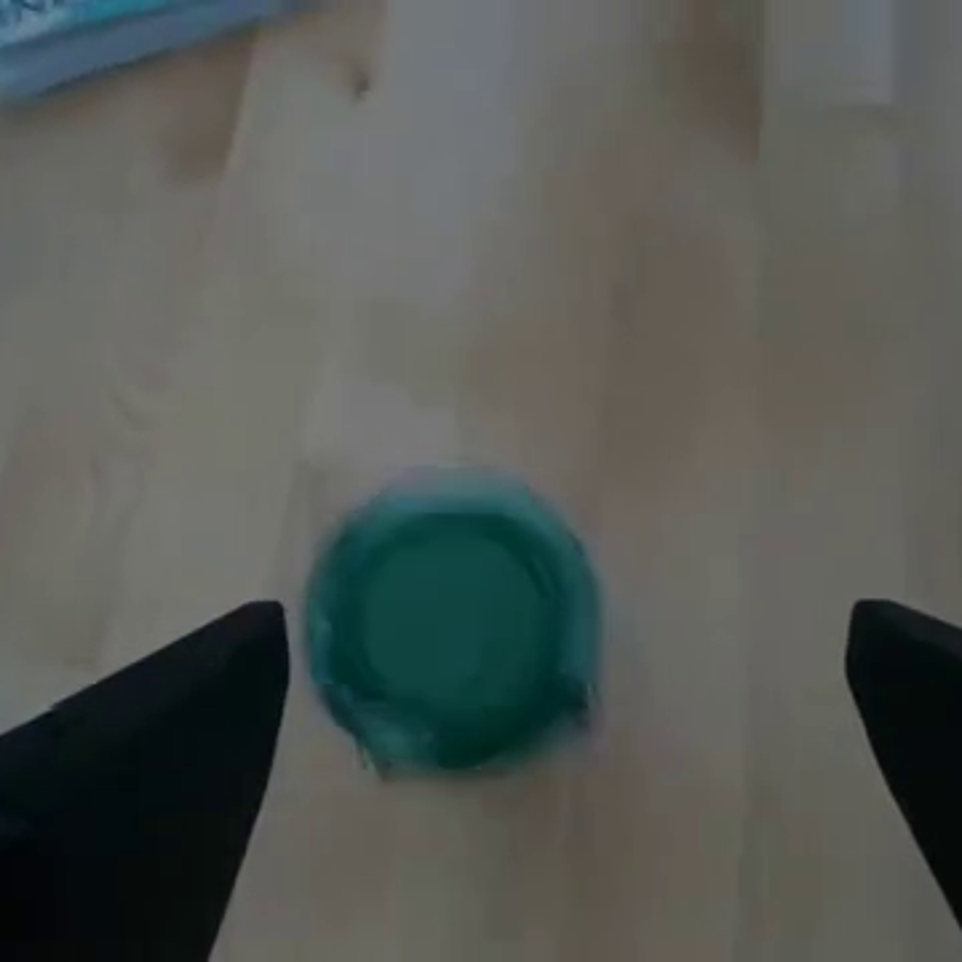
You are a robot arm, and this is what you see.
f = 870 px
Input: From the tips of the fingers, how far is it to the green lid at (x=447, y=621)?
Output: Estimated at 1.0 in.
